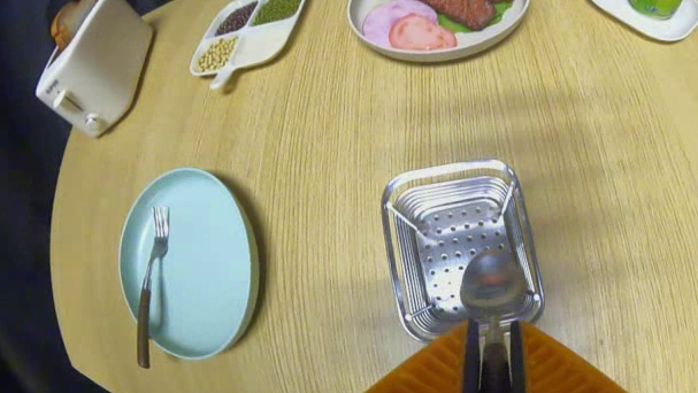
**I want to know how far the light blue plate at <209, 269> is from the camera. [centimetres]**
35.5 centimeters

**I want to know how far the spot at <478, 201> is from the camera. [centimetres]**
27.3 centimeters

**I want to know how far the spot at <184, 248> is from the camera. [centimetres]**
37.5 centimeters

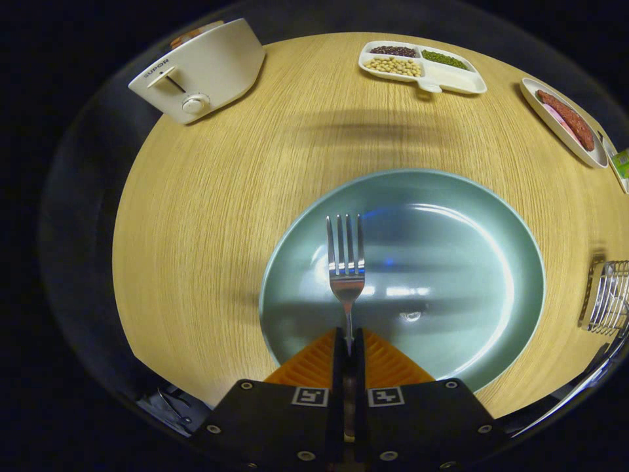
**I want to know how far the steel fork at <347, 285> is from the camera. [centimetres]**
14.0 centimeters

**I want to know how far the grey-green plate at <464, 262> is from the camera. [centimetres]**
13.2 centimeters

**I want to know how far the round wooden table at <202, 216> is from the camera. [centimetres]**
21.1 centimeters

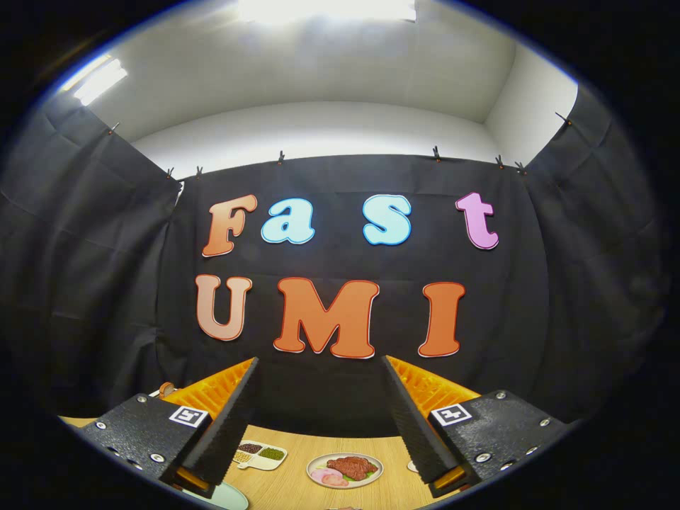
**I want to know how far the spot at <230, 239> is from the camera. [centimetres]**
90.9 centimeters

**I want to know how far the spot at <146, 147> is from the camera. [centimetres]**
145.5 centimeters

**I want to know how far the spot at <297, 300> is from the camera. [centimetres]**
79.2 centimeters

